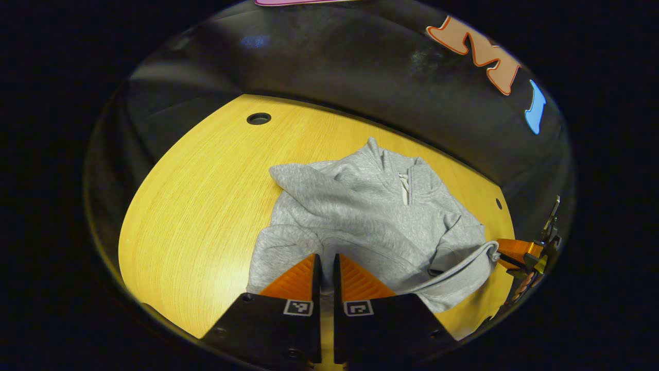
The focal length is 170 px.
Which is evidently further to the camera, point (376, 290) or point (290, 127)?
point (290, 127)

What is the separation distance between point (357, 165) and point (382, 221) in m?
0.10

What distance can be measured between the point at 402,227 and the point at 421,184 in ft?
0.36

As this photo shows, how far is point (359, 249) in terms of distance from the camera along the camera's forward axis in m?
0.16

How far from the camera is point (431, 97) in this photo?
0.765 feet

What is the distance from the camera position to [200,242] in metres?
0.14

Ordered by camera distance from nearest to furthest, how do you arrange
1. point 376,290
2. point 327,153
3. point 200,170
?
point 376,290 → point 200,170 → point 327,153

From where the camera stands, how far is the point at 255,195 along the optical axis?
0.20 meters

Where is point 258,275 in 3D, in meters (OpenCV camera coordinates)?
(-0.066, 0.094, 0.124)

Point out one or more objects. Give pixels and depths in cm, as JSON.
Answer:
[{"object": "grey zip-neck sweatshirt", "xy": [361, 217], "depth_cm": 18.4}, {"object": "yellow wooden table", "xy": [206, 196], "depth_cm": 17.7}, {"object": "black cloth wall", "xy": [361, 78], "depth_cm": 24.7}]

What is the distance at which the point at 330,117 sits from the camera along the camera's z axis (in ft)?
1.17

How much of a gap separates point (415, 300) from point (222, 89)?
1.747 ft

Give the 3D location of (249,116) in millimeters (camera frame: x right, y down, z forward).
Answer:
(-173, -175, 298)

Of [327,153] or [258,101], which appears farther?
[258,101]

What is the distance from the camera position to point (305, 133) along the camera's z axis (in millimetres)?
299

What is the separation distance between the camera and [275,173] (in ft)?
0.63

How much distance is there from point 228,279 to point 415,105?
0.45 meters

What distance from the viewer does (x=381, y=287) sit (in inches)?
3.26
